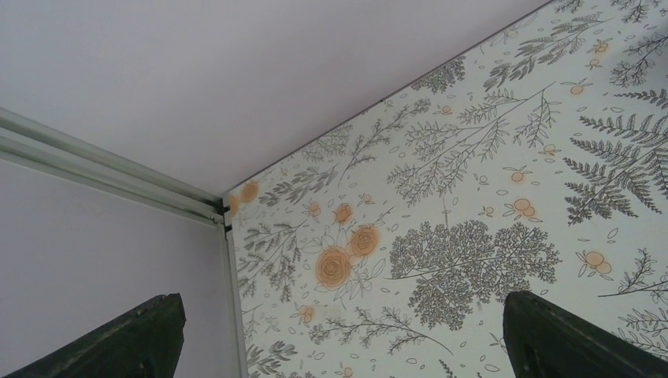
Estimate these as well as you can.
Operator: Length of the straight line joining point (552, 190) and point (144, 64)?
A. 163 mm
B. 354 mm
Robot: B
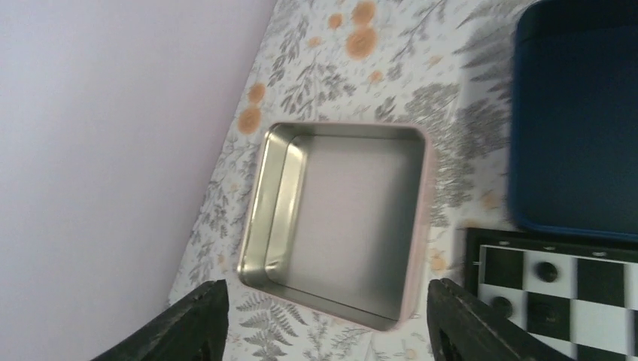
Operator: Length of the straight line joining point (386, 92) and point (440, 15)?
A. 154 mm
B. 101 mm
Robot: B
